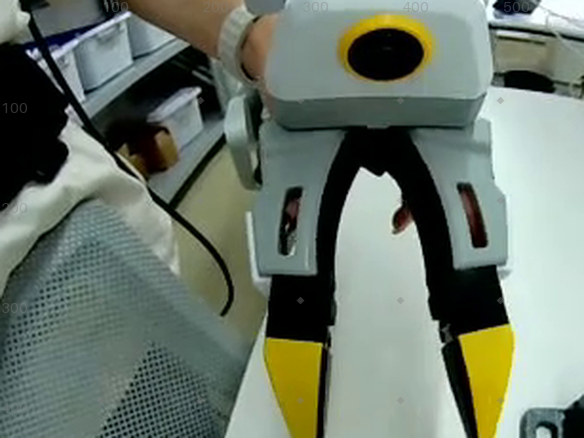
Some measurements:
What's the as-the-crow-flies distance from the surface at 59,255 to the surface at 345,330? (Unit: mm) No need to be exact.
197
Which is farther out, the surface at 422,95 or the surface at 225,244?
surface at 225,244
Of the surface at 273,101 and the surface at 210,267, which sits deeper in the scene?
surface at 210,267
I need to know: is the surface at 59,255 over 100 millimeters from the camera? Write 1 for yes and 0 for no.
1
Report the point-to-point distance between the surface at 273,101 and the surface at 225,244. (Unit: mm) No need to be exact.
1528
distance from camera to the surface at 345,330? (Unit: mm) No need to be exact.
272
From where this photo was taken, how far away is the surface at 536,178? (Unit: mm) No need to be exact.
359
